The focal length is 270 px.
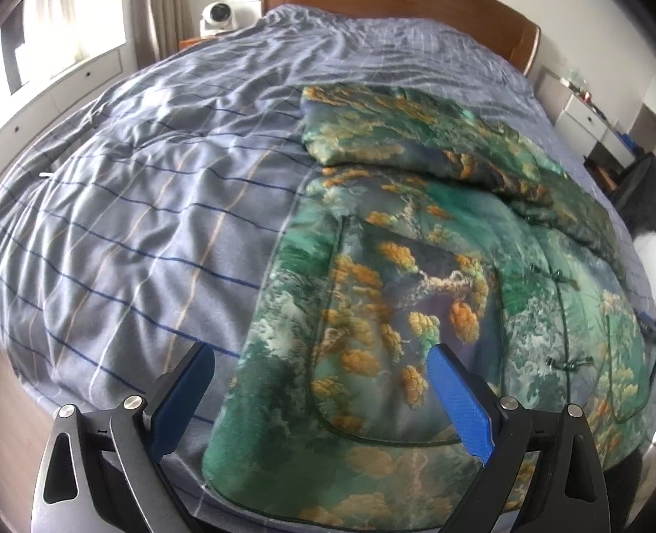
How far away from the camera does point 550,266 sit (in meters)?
0.219

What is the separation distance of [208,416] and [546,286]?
306 millimetres

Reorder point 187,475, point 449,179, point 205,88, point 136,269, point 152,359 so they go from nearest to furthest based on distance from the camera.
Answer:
point 187,475
point 152,359
point 136,269
point 449,179
point 205,88

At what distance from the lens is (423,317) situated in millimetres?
167

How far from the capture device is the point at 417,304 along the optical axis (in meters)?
0.171

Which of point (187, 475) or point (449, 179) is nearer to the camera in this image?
point (187, 475)

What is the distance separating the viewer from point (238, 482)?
0.095 m

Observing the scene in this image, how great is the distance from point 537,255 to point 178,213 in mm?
362

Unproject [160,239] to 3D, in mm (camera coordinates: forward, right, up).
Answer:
(202, -146, 24)

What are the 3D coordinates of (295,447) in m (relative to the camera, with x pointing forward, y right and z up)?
(0.116, -0.016, -0.093)

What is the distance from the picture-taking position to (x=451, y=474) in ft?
0.384

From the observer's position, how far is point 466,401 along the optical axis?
0.072m

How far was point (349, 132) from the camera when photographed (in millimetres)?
255

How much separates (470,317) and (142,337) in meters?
0.232

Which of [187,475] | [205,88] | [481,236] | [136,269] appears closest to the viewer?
[187,475]

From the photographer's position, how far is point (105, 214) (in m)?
0.202

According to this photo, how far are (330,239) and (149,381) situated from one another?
0.524 ft

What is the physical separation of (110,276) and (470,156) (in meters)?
0.384

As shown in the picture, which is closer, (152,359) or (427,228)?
(152,359)

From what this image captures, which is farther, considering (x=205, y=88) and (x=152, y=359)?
(x=205, y=88)

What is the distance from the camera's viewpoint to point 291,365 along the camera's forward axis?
13.6 centimetres

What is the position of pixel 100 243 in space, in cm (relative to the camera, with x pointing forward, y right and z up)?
(18.4, -21.1, 2.3)

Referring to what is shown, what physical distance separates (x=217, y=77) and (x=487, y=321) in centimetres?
59.1
